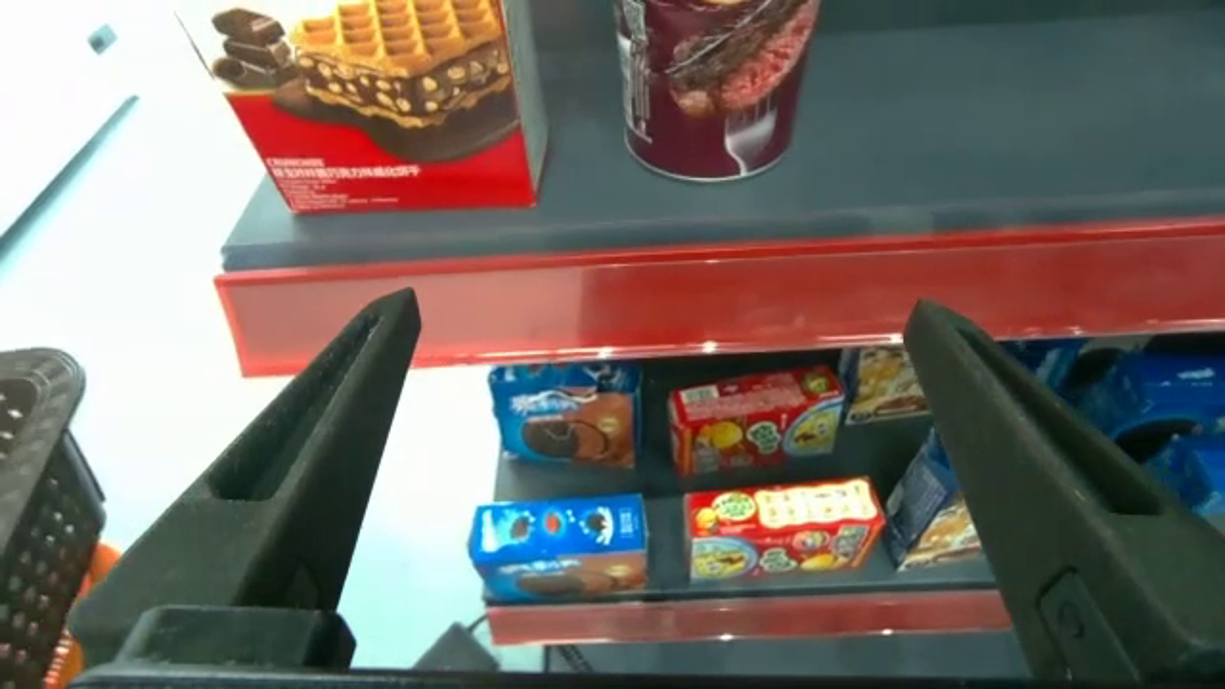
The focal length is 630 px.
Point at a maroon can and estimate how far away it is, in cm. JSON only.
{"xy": [718, 88], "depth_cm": 21.2}
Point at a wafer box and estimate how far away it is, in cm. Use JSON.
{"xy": [383, 96], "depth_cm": 20.3}
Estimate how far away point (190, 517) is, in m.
0.076
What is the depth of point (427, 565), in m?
1.138
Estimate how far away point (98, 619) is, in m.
0.065
